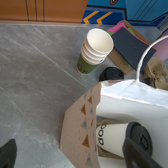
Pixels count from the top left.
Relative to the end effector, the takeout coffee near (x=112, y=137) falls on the right.
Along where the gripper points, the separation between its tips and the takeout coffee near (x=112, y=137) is 0.13 metres.
